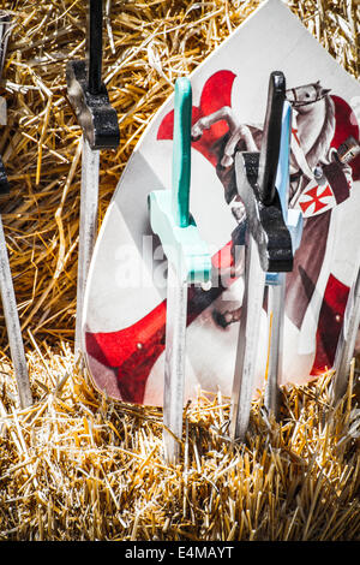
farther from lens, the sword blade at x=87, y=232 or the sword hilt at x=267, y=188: the sword blade
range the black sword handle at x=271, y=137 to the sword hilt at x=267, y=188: 7 cm
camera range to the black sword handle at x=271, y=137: 126 cm
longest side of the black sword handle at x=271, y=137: 17 cm
